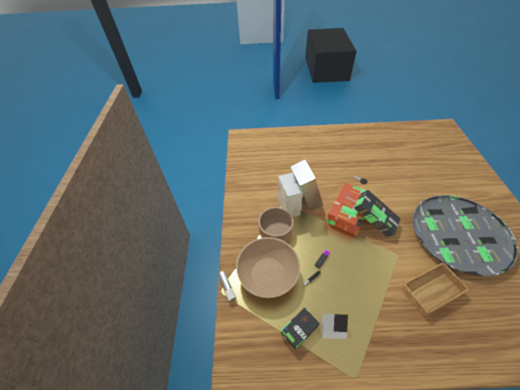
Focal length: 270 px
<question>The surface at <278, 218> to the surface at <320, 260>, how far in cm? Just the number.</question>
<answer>15.1</answer>
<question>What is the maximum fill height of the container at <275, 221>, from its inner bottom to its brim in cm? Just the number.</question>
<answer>3.8</answer>
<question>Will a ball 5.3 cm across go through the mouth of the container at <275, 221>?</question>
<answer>yes</answer>
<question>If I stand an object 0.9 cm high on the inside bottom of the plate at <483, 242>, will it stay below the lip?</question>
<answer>yes</answer>
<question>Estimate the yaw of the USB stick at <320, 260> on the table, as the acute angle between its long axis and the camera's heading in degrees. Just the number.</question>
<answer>41</answer>
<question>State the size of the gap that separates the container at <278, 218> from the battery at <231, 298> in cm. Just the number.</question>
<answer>12.1</answer>
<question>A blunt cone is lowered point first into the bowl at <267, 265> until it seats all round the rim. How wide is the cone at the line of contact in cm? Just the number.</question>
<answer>13.1</answer>
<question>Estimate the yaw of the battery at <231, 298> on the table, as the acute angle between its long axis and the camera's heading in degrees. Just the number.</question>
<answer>24</answer>
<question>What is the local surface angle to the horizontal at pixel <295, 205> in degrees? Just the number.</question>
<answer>90</answer>
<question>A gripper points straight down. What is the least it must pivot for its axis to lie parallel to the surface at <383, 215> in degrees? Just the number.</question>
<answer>60</answer>
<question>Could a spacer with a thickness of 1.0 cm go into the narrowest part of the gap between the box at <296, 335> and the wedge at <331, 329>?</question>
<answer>no</answer>
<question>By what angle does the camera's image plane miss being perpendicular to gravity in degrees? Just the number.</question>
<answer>39</answer>
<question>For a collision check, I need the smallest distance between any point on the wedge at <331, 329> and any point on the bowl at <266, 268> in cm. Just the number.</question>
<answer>7.6</answer>
